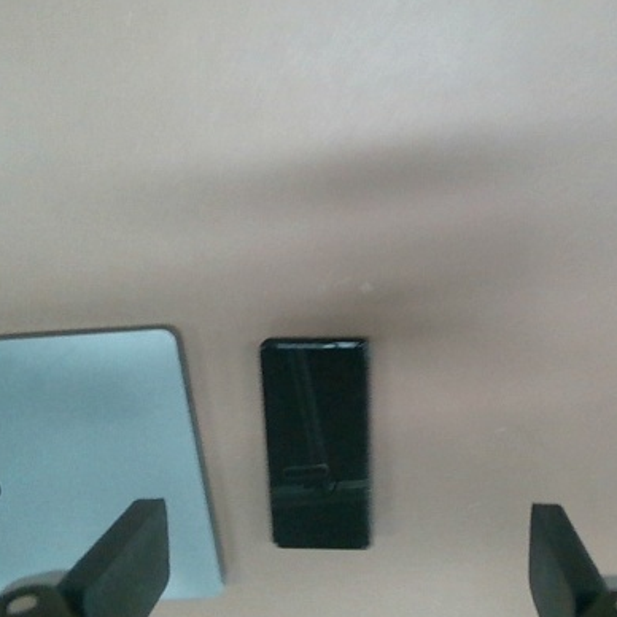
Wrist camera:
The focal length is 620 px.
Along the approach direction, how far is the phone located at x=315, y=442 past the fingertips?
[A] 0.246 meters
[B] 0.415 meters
A

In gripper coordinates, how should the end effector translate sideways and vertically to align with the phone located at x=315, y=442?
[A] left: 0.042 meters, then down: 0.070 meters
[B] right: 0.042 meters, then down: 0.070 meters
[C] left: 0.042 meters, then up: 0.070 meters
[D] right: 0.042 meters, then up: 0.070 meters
A

